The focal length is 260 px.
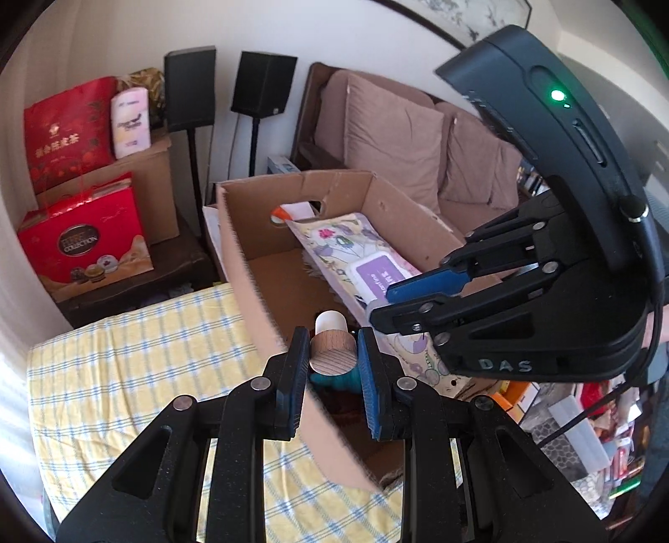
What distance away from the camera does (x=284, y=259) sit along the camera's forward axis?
0.410 meters

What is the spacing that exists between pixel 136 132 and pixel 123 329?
464 mm

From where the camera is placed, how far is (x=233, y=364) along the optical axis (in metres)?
0.277

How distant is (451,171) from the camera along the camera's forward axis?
117.6 cm

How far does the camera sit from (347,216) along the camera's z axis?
1.391 feet

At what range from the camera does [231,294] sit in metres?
0.344

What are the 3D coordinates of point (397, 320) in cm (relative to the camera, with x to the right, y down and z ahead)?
(3.6, 2.9, 14.0)

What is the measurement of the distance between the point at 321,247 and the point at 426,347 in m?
0.192

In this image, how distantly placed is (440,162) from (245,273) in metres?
1.260

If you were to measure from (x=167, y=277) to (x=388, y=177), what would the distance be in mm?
785

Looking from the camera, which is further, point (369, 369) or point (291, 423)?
point (369, 369)

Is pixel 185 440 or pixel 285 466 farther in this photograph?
pixel 285 466

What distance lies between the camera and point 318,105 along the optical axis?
2.901 feet

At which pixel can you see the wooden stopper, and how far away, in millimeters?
(331,353), 119 millimeters

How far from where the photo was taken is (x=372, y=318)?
15.5cm

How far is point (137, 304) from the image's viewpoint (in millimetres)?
526

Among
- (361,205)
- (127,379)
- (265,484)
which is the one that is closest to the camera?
(265,484)

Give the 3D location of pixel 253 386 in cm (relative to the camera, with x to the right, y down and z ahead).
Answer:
(-2.6, 3.8, 7.5)
